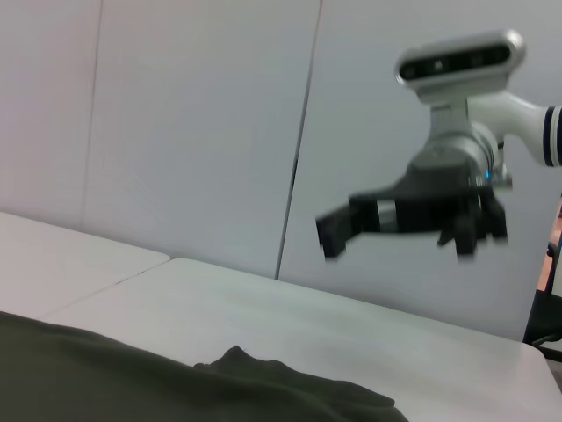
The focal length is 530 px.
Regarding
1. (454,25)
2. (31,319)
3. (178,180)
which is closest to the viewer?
(31,319)

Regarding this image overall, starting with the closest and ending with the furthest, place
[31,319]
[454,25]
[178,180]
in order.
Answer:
[31,319] → [454,25] → [178,180]

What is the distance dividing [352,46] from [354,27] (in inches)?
1.00

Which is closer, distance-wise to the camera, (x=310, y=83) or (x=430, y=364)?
(x=430, y=364)

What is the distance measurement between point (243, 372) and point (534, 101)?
53.5 cm

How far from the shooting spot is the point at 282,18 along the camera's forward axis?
80.9 centimetres

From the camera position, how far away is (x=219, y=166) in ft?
2.88

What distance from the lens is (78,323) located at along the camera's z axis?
61.2cm

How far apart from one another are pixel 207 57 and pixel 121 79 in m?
0.16

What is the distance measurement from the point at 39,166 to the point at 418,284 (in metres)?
0.69

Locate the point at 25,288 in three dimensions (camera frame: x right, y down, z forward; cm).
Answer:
(-31.6, 9.4, 68.3)

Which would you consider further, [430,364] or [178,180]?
[178,180]

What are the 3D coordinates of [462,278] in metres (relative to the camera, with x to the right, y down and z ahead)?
(0.278, 0.095, 0.800)

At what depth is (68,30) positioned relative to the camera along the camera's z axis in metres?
0.91

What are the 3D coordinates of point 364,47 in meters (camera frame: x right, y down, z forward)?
(0.130, -0.244, 0.784)

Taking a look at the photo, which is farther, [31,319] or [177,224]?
[177,224]

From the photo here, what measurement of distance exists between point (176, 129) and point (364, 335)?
1.478 feet

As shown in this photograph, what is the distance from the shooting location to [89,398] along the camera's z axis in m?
0.46

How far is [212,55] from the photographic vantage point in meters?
0.85

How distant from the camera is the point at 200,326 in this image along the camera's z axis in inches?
25.63

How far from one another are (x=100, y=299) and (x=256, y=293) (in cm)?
22.4

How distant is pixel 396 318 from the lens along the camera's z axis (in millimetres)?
786

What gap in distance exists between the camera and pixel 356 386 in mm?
528
